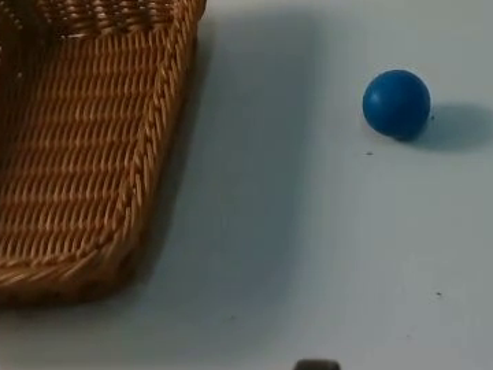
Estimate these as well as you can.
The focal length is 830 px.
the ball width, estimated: 1.7 in
